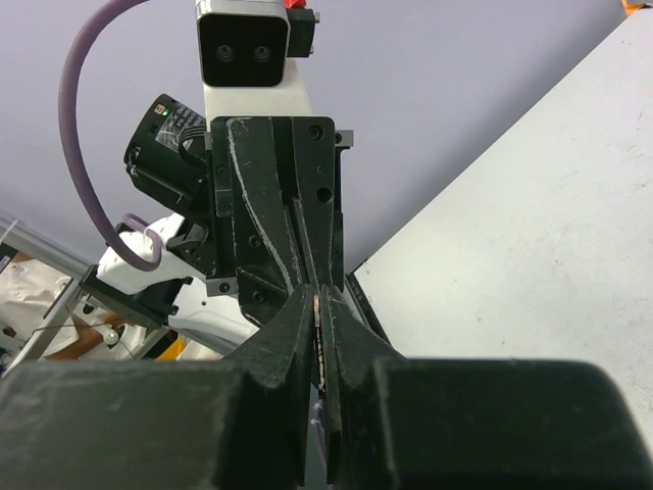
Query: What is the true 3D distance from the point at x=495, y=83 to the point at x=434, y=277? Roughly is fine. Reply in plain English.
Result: The distance from the point at x=495, y=83 to the point at x=434, y=277 is 15 inches.
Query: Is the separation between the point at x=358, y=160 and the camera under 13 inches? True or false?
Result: False
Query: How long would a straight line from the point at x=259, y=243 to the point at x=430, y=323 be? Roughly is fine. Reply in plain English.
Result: Taking depth into account, the point at x=259, y=243 and the point at x=430, y=323 are 19 inches apart.
